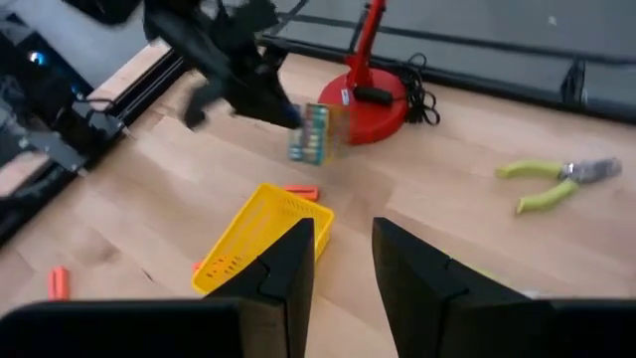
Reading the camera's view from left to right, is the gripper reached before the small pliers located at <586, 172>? yes
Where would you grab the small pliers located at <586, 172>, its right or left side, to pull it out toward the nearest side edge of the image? right
